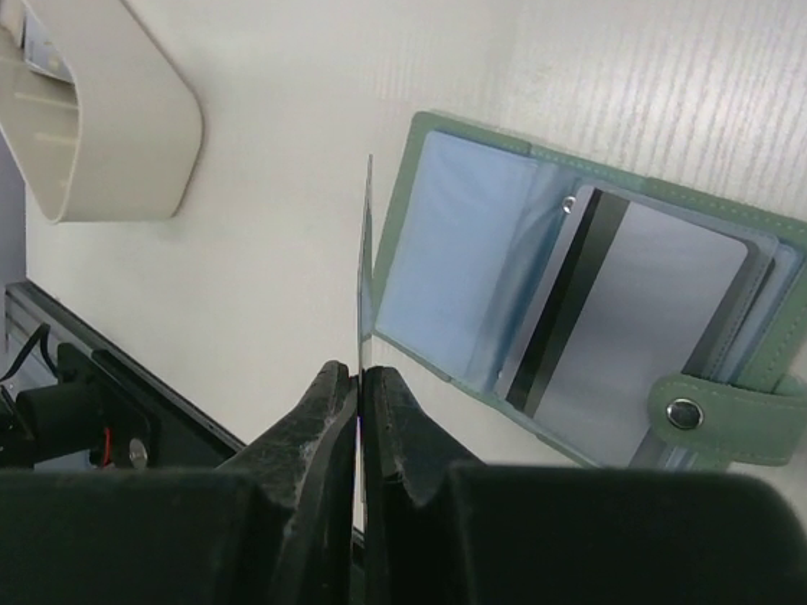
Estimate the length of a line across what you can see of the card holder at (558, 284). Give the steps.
Real size: about 16.3 cm
Opposite edges: (380, 249), (786, 369)
Size in the image = sqrt((786 - 380)^2 + (369 - 249)^2) = 423 px
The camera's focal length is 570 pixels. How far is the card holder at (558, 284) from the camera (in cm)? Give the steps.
Distance from the camera = focal length * real size / size in the image = 570 * 16.3 / 423 = 22.0 cm
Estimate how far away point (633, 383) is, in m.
0.184
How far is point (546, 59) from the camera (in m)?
0.206
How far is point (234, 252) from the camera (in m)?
0.352
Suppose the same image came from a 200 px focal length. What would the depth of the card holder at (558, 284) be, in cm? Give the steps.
Distance from the camera = focal length * real size / size in the image = 200 * 16.3 / 423 = 7.7 cm
